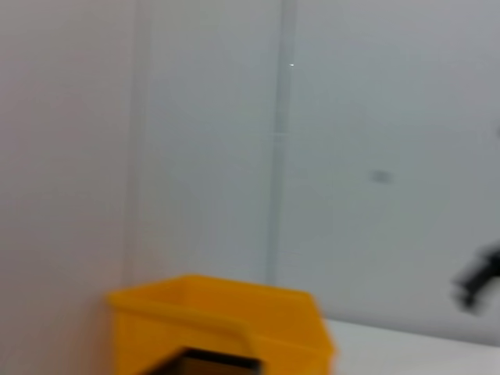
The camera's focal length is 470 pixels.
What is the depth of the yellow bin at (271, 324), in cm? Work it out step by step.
Real size ~ 22.5 cm
Edge pixels: (115, 325), (323, 325)
Apparent size = 323 - 115 = 208 px
Distance = focal length * real size / apparent size = 470 * 22.5 / 208 = 50.8 cm
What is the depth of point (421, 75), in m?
0.797
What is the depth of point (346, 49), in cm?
85.3
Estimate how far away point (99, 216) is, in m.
0.543
